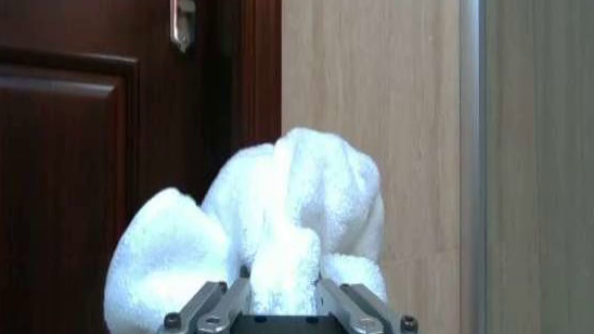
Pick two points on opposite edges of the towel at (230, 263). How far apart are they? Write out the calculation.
Physical size ≈ 18.0 cm
Edge pixels: (107, 322), (380, 193)
Size in pixels = √((380 − 107)² + (322 − 193)²) = 302 px
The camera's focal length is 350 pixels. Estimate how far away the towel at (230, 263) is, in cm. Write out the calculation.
Distance from the camera = focal length × physical size / size in pixels = 350 × 18.0 / 302 = 20.9 cm
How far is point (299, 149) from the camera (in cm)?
22.2
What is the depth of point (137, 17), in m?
0.569
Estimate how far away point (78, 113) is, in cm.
53.0
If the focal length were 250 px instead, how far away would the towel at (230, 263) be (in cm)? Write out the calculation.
Distance from the camera = focal length × physical size / size in pixels = 250 × 18.0 / 302 = 14.9 cm
